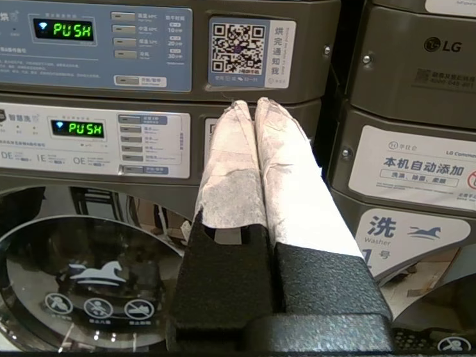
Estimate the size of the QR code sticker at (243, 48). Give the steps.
True size ~ 6.3 cm
Edges: (211, 47), (264, 50)
Size in the image = sqrt((264 - 211)**2 + (50 - 47)**2) = 53 px
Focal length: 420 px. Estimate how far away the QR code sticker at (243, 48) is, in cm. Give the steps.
Depth = focal length * true size / size in the image = 420 * 6.3 / 53 = 49.9 cm
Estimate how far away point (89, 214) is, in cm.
64.5
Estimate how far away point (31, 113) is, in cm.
54.0
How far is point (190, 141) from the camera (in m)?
0.558
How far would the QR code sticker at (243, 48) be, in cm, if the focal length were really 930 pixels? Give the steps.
Depth = focal length * true size / size in the image = 930 * 6.3 / 53 = 110.5 cm
